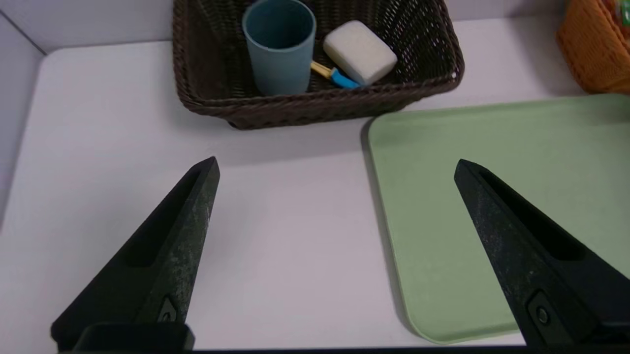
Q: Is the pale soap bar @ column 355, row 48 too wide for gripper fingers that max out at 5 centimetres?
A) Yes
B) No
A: A
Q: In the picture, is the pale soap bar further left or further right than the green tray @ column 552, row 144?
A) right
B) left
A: B
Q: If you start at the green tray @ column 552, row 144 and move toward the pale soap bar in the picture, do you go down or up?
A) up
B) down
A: A
